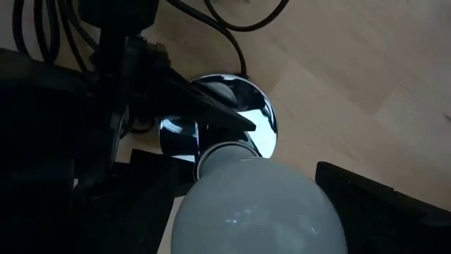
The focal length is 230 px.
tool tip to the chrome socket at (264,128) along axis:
90 mm
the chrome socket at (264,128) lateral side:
right
